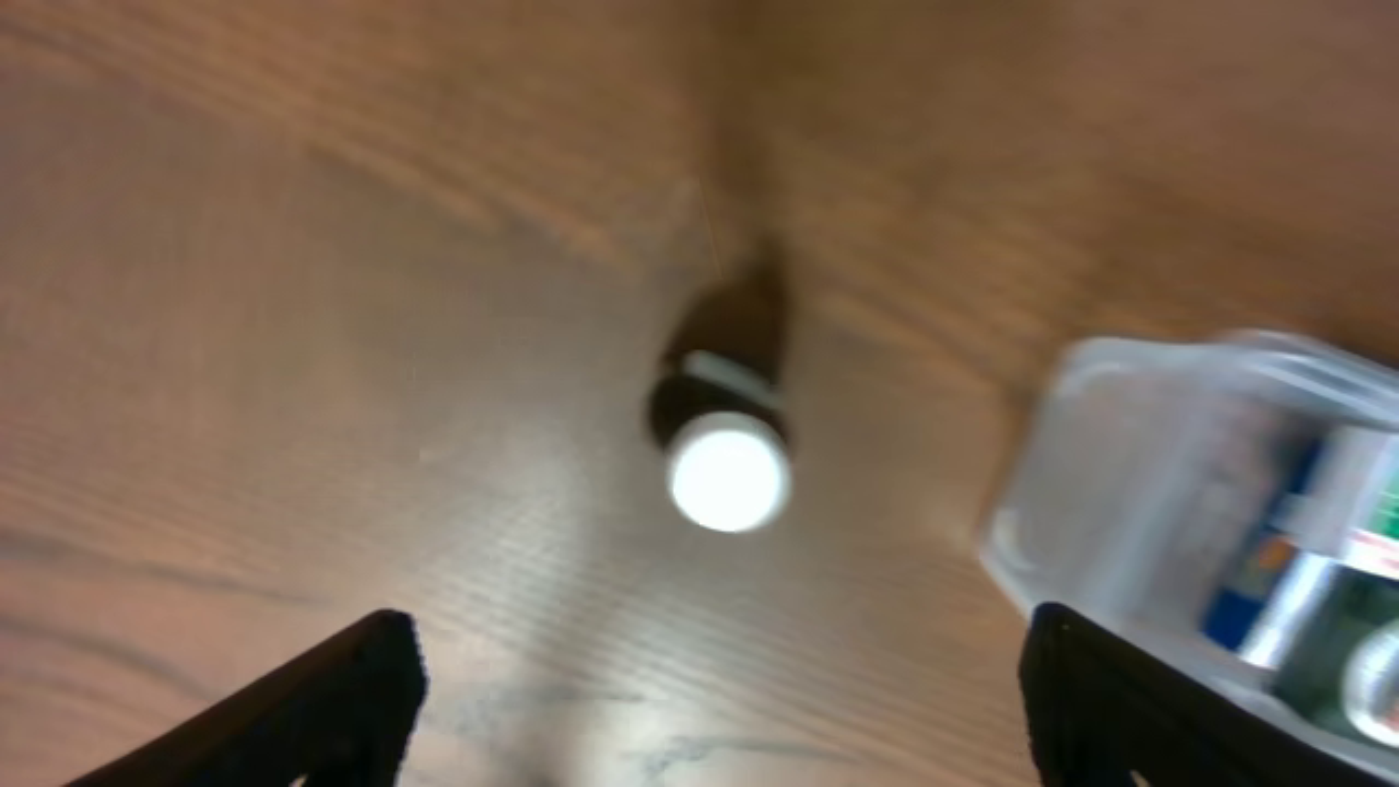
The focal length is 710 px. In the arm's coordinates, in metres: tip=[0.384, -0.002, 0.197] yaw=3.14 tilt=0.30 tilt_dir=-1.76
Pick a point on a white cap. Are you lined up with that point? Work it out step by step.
White cap: at (726, 473)
Going straight down, the gripper lands at: (679, 460)
Offset right in the image: about 0.013 m
Offset up in the image: about -0.003 m
Image right, in the arm's axes = (cos(yaw), sin(yaw)) = (cos(3.14), sin(3.14)) = (-1.000, 0.002)
Image up, in the arm's axes = (-sin(yaw), cos(yaw)) = (-0.002, -1.000)
Move = offset right * image right + offset up * image up = 0.013 * (-1.000, 0.002) + (-0.003) * (-0.002, -1.000) = (-0.013, 0.003) m
New position = tip + move = (0.384, -0.002) + (-0.013, 0.003) = (0.371, 0.001) m
Distance to move = sqrt((-0.013)^2 + 0.003^2) = 0.013 m
Lined up (within 0.02 m)? 0.013 < 0.02, so yes
